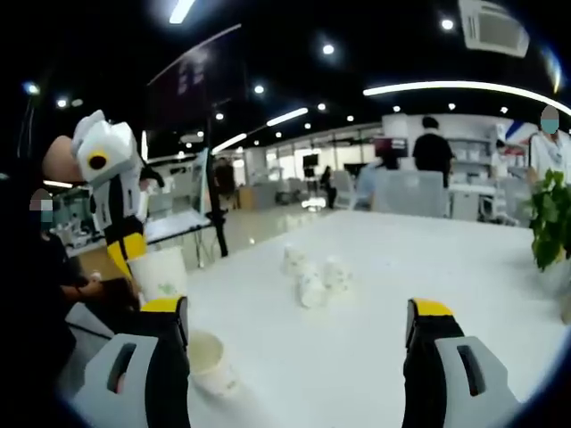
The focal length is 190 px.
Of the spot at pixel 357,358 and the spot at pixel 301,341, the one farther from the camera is the spot at pixel 301,341.
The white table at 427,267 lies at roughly 42.5 centimeters from the camera.
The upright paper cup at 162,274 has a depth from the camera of 13.7 centimeters.
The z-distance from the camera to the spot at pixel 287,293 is 42.2 centimeters.
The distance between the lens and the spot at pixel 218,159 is 490.2 centimeters.
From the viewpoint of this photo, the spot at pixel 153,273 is 13.1 centimeters away.
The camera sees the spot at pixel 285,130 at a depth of 509.1 centimeters.
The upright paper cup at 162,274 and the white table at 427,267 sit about 57.7 centimeters from each other.
